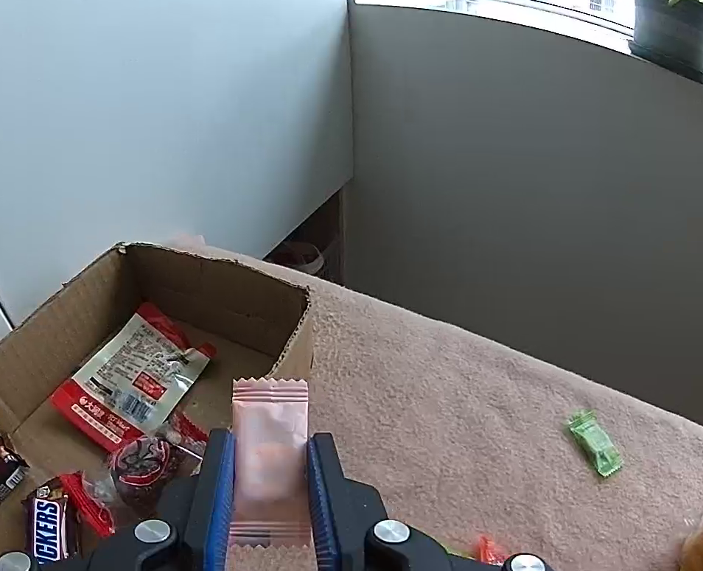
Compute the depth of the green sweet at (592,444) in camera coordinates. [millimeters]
255 millimeters

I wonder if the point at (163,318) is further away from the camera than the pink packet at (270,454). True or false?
true

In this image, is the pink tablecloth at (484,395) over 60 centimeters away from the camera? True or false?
false

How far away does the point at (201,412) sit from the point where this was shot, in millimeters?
264 millimeters

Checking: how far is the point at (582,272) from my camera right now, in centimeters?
70.4 centimeters

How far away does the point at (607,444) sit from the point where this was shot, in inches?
10.0 inches

